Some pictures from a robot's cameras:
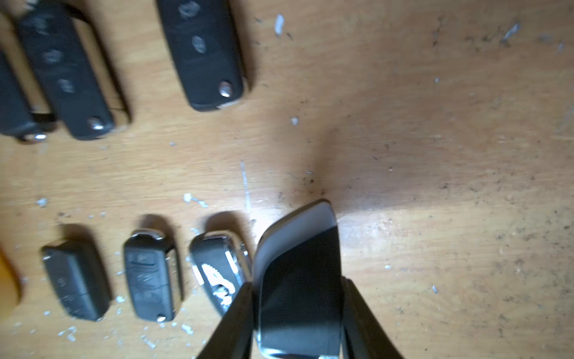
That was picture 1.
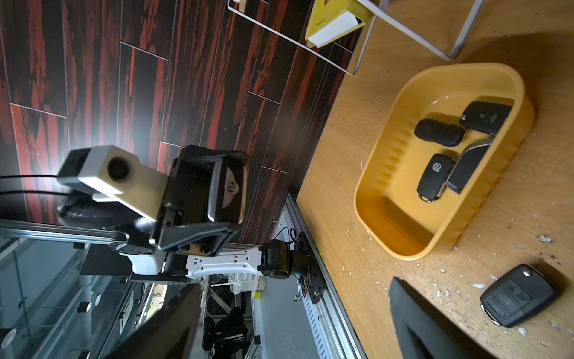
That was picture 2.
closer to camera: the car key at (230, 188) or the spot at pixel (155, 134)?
The car key at (230, 188)

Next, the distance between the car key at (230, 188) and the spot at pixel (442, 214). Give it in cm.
30 cm

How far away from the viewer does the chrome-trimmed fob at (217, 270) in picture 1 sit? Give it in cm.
13 cm

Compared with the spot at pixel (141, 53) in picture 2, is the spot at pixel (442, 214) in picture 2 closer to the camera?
Yes

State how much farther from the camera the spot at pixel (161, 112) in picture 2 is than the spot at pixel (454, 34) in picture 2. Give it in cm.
28 cm

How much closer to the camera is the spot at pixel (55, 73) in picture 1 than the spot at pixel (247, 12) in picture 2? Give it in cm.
46 cm

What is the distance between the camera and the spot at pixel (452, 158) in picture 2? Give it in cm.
29 cm

